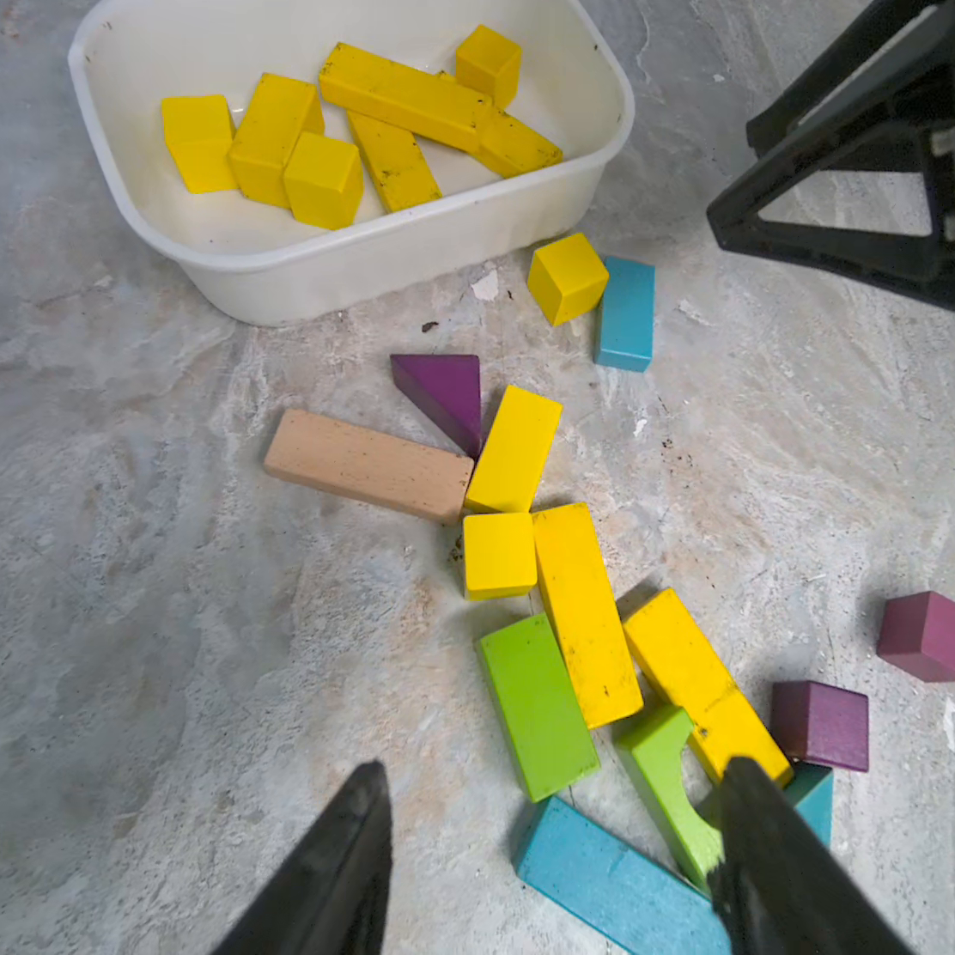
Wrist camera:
the white plastic tub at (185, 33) offset left or right of the fingertips (inches; positive means right): -7
forward reach from fingertips to the blue bar at (631, 287) (inches): 10
in-plane offset from the tool axis to the yellow cube at (197, 119) (inches; positive means right and up): (-7, 4)
the white plastic tub distance from viewpoint (inches): 11
wrist frame vert delta from the tool axis to the white plastic tub (inches; use signs: + is up): 5
fingers to the yellow cube at (197, 119) forward along the approach axis (inches): 11
